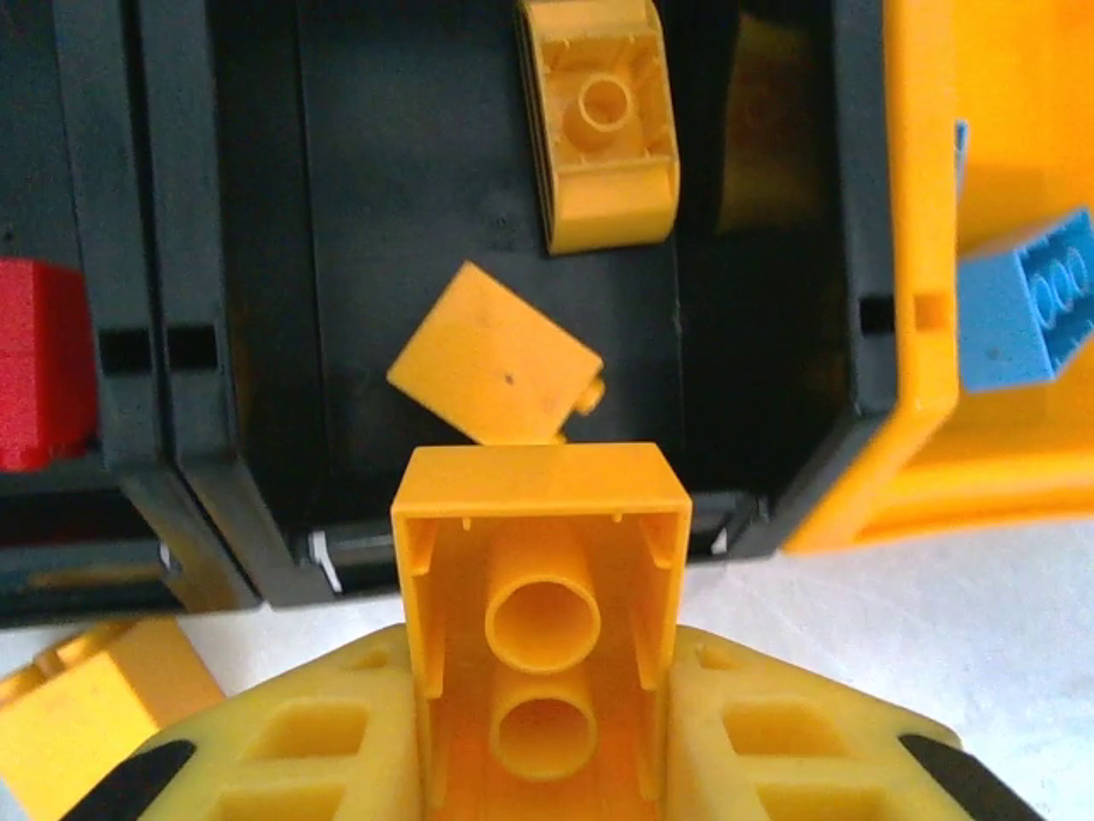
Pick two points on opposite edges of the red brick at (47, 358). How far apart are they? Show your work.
True size ≈ 4.3 cm
Endpoints: (47, 264), (47, 466)
Size in pixels = 466 - 264 = 202 px
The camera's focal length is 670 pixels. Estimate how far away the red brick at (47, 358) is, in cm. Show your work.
Distance = focal length · true size / size in pixels = 670 · 4.3 / 202 = 14.3 cm
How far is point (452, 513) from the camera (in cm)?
7.1
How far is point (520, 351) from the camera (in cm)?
15.1
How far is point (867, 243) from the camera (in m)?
0.114
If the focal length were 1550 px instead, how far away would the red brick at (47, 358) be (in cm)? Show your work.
Distance = focal length · true size / size in pixels = 1550 · 4.3 / 202 = 33.0 cm
